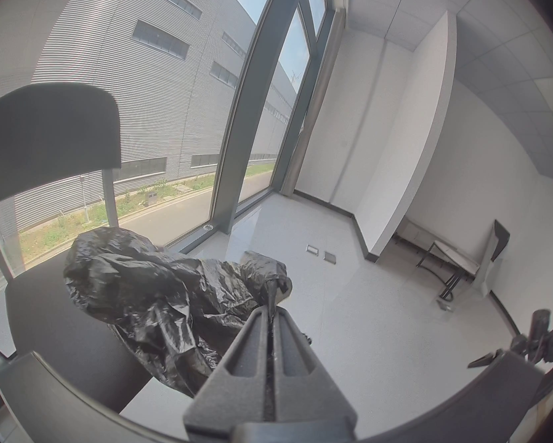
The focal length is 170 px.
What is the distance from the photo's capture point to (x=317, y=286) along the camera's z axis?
3.643 ft

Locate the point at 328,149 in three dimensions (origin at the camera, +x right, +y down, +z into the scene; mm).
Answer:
(814, -1099, 2476)

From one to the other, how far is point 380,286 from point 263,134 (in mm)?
1747

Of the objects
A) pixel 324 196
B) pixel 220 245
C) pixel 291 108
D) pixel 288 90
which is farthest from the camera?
pixel 324 196

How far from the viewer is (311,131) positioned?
223.7cm

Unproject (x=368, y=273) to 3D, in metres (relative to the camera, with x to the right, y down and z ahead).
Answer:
(0.844, 0.475, 1.446)

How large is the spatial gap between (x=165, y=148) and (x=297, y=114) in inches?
80.68

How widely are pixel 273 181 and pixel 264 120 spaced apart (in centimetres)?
120.0

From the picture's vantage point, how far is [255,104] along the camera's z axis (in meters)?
0.896

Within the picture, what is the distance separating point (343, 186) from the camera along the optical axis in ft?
8.659

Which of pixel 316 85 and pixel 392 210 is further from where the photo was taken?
pixel 316 85

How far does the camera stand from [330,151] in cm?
247.7

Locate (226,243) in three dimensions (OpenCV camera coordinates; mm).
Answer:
(-359, 162, 1195)

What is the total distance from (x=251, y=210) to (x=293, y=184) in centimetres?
99.9

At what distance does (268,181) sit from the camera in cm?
248.1

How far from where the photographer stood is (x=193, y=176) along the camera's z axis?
35.35 inches

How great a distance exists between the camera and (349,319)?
928 mm

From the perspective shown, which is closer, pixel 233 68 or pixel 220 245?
pixel 233 68

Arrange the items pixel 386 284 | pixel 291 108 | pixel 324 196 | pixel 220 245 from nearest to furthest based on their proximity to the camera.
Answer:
pixel 220 245 < pixel 386 284 < pixel 291 108 < pixel 324 196

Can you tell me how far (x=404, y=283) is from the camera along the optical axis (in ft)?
4.869

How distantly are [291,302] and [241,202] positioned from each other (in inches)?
45.08

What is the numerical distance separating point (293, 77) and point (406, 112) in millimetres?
1502
